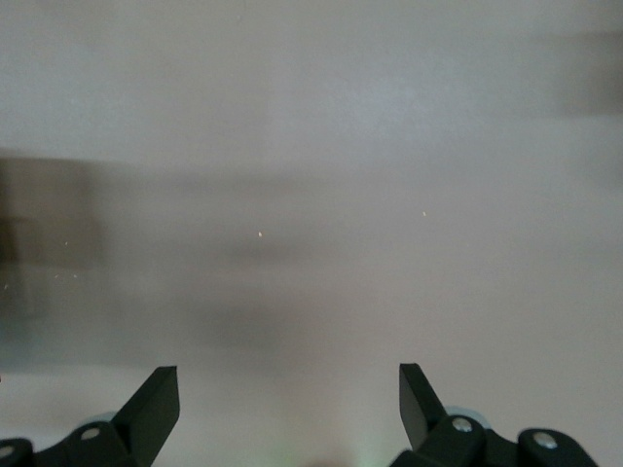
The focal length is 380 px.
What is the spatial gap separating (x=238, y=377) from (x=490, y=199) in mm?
495

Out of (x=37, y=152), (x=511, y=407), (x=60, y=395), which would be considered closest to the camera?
(x=37, y=152)

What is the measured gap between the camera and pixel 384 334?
1.995ft

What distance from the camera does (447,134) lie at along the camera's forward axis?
20.53 inches

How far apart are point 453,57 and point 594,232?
0.326m

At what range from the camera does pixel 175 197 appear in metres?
0.567

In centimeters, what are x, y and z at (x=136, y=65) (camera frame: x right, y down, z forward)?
(-24.6, -23.6, 51.9)

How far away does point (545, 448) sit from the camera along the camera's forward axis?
92 millimetres

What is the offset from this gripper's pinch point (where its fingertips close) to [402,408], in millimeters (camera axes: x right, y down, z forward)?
(50, 16, 0)

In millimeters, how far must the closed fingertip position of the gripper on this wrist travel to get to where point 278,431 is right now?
588

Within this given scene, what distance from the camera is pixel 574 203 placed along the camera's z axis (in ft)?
1.758

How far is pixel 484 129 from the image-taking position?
0.517m

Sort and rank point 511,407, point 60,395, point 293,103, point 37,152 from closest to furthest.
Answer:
point 293,103
point 37,152
point 511,407
point 60,395

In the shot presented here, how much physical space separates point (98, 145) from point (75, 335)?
1.086 ft

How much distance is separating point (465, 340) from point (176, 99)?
572 millimetres

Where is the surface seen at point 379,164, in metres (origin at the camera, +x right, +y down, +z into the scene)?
(0.093, -0.100, 0.538)

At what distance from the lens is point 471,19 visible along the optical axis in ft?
1.580

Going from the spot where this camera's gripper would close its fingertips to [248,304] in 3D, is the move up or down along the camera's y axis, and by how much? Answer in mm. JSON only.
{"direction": "down", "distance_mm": 52}

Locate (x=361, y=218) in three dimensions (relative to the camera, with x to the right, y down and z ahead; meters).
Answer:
(0.071, -0.025, 0.560)

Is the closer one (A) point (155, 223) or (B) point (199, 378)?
(A) point (155, 223)

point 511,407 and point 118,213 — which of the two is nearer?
point 118,213

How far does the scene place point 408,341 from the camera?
609mm

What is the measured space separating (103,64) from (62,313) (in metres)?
0.410

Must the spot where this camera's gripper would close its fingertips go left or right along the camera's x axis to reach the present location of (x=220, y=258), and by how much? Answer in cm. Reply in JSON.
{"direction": "left", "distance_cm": 13.5}

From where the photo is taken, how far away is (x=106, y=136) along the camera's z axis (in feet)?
1.798

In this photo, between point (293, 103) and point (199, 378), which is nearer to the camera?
point (293, 103)

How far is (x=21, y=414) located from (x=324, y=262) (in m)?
0.643
